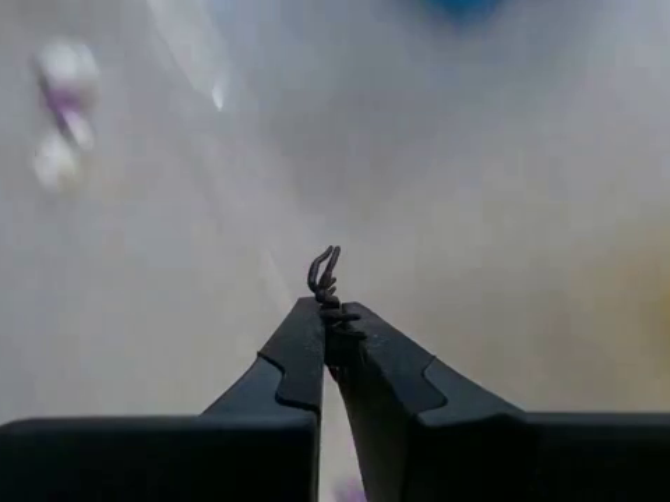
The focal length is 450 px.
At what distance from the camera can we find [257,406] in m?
0.060

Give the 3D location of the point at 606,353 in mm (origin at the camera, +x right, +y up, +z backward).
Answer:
(92, -35, -162)

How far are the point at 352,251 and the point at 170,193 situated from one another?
92 mm

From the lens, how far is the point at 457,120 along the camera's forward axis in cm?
18.4

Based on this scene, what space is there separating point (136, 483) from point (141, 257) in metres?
0.192

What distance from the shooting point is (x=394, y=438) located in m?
0.071

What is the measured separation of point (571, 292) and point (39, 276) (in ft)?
0.795

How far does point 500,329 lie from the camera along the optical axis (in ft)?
0.558

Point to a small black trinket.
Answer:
(325, 279)

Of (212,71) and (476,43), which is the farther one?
(212,71)

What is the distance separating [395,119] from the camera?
0.190 meters

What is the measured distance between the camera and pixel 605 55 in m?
0.174

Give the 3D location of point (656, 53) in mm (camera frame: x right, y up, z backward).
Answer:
(115, 71, -171)

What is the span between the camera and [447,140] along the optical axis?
0.184m

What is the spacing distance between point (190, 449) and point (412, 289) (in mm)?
151

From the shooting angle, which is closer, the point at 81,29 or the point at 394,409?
the point at 394,409

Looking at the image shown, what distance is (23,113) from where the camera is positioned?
24.0 cm
